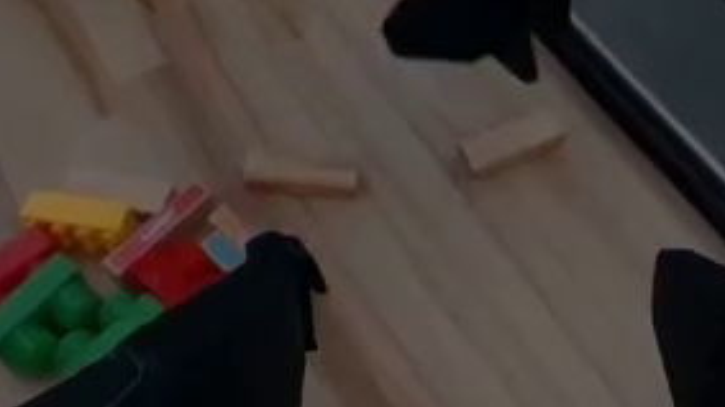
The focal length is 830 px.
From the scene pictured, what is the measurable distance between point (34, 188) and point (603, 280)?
14.97 inches

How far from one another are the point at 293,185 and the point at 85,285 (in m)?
0.143

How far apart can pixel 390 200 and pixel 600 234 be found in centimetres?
14.2

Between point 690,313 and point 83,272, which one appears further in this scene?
point 83,272

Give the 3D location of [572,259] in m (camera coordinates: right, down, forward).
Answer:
(0.138, 0.037, 0.542)

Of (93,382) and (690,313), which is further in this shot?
(690,313)

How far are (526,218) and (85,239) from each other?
282 millimetres

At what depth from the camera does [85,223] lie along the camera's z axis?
522mm

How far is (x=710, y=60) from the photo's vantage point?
171.6cm

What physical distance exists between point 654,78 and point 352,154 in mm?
1284

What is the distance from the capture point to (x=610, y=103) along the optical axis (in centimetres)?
59.7

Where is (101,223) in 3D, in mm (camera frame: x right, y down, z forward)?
(-159, 12, 522)

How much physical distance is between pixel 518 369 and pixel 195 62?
1.054 feet

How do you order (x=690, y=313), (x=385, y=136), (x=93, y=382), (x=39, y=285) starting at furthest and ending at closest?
1. (x=385, y=136)
2. (x=39, y=285)
3. (x=690, y=313)
4. (x=93, y=382)

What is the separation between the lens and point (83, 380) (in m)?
0.072

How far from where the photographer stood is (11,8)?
0.647 meters

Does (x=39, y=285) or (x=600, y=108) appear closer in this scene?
(x=39, y=285)

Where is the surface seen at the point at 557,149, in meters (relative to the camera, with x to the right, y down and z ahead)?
(0.139, -0.038, 0.584)

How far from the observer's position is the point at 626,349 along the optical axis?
0.513 m

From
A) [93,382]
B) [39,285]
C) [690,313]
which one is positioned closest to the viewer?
[93,382]

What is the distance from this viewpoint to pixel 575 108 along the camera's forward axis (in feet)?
1.973

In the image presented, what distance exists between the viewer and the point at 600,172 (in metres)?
0.574

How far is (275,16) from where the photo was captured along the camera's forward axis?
2.114ft
